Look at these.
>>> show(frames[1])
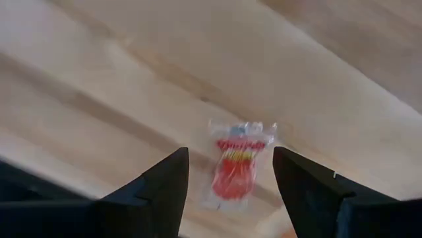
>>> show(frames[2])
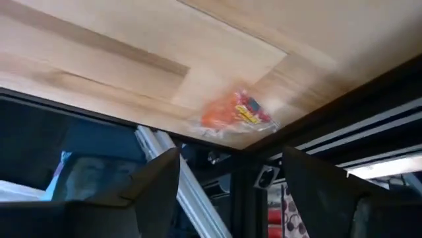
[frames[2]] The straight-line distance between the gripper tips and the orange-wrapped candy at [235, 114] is 4.1 cm.
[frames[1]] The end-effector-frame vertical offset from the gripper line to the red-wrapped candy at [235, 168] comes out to 1.6 cm down.
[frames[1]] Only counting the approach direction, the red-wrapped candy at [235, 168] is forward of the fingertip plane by 1.4 cm.
